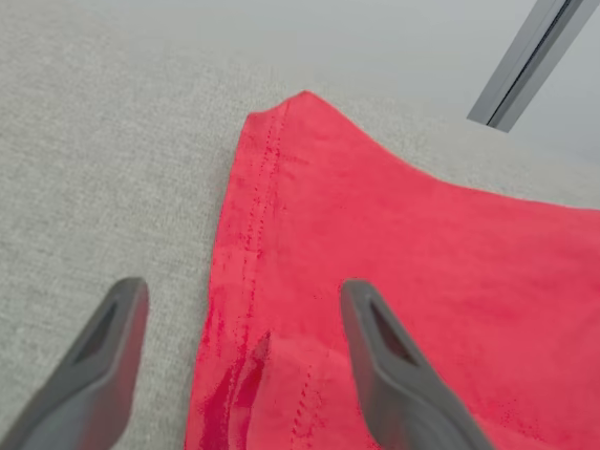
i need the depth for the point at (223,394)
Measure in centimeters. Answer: 15.0 cm.
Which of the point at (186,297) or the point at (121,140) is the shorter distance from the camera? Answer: The point at (186,297).
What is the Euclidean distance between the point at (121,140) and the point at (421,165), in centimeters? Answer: 16.3 cm.
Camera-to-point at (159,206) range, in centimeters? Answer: 20.5 cm.
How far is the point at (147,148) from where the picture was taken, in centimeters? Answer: 23.2 cm.
